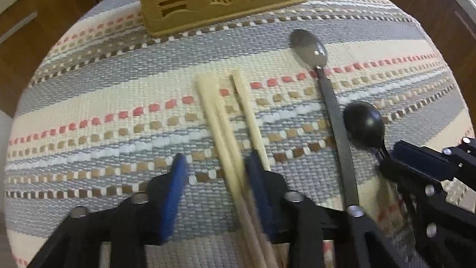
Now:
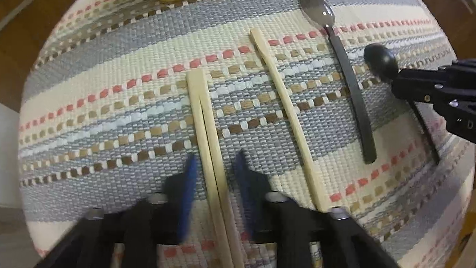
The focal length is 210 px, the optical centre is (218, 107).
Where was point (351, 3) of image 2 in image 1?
[349, 40]
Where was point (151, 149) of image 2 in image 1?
[119, 186]
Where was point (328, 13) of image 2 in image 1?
[320, 53]
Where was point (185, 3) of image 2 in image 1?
[171, 38]
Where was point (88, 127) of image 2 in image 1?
[66, 154]
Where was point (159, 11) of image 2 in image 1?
[144, 45]
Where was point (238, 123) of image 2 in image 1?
[207, 172]
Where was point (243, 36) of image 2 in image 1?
[224, 77]
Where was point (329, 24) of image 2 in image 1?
[320, 65]
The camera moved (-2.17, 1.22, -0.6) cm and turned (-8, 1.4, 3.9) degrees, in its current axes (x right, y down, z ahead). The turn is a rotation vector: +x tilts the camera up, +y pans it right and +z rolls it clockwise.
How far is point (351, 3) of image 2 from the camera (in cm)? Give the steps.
In image 1: (349, 40)
Lens distortion: too large to triangulate
Depth by eye ≈ 17.6 cm
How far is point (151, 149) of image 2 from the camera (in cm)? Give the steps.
In image 1: (119, 186)
Lens distortion: too large to triangulate
Depth by eye ≈ 13.6 cm
